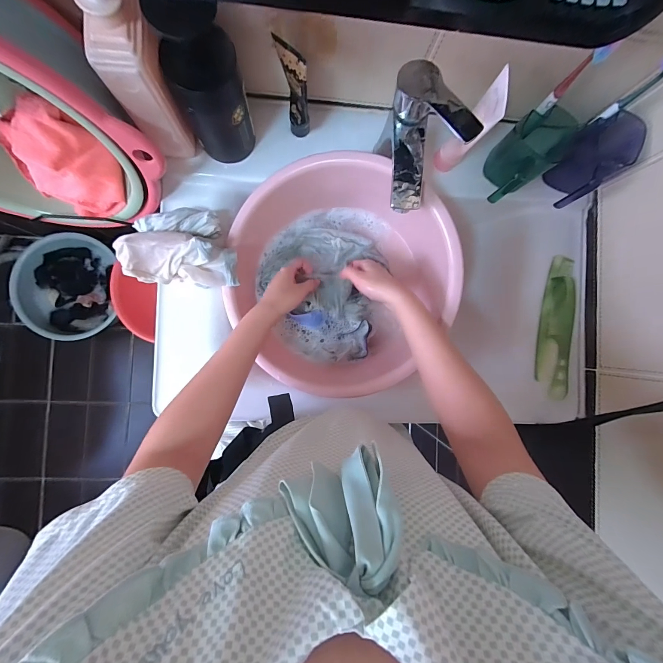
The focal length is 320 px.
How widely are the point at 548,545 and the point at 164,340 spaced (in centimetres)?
50.6

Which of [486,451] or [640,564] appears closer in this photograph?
[486,451]

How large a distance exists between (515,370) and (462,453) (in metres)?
0.283

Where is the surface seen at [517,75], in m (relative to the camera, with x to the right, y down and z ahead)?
(0.253, -0.347, 0.429)

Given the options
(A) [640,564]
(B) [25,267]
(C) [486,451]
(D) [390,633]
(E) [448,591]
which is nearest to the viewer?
(D) [390,633]

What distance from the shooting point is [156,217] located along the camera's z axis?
1.488ft

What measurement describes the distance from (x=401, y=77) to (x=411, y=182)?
110mm

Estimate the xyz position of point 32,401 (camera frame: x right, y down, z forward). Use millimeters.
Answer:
(-1218, 286, 1286)

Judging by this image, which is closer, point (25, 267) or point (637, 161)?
point (637, 161)

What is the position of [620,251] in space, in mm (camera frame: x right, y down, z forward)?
(448, -124, 489)

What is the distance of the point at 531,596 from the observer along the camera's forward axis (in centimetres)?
17.0

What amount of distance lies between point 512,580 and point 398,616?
7.7 centimetres

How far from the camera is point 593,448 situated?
52.0 cm

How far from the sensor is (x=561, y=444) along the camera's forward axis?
0.567 metres

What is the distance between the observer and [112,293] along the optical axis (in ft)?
3.124

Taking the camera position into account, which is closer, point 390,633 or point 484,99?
point 390,633

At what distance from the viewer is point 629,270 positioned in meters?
0.475

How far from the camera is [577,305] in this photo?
552 mm

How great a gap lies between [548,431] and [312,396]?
45.9cm

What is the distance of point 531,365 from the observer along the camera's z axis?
54.4 centimetres

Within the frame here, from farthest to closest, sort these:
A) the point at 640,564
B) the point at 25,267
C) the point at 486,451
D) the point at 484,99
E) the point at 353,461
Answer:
the point at 25,267 → the point at 640,564 → the point at 484,99 → the point at 486,451 → the point at 353,461

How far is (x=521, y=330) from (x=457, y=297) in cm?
22.0

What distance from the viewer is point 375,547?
0.184 m
